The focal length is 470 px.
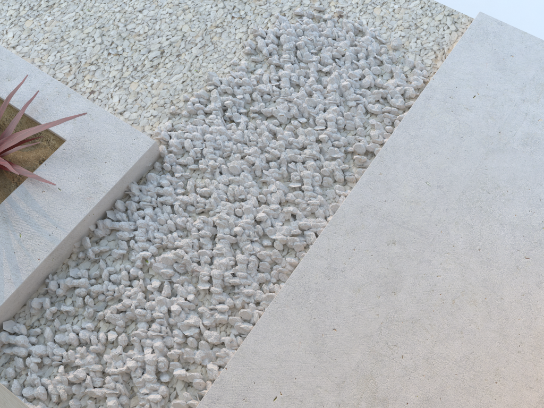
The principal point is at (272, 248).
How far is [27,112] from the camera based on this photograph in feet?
7.02

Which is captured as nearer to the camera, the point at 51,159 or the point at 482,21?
the point at 51,159

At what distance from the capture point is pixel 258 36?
7.97 feet

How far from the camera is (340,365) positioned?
1762mm

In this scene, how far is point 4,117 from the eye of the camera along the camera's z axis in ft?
7.10

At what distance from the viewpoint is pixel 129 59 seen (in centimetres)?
241

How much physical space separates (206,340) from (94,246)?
64cm

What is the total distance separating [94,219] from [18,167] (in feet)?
1.29

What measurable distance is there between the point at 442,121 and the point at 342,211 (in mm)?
682

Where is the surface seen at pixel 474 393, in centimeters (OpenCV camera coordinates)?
(74, 53, 172)

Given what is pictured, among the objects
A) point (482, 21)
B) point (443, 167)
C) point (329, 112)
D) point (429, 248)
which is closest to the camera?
point (429, 248)

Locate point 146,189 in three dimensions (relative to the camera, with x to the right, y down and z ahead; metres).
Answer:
(-0.55, -0.26, 2.07)

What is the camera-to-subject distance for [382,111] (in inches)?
89.0

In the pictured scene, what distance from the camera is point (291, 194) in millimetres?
2078

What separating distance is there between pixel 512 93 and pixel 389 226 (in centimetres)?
97

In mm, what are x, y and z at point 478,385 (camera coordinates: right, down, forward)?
(763, 507, 1735)

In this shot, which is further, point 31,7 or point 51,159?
point 31,7

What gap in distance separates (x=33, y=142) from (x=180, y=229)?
0.80 meters

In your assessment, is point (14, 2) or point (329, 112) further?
point (14, 2)

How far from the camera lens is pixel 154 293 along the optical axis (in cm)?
190

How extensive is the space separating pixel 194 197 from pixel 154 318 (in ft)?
1.81

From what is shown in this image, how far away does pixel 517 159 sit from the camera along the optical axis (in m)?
2.11

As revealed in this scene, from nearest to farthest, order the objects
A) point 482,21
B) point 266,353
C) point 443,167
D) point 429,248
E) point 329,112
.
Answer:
point 266,353, point 429,248, point 443,167, point 329,112, point 482,21
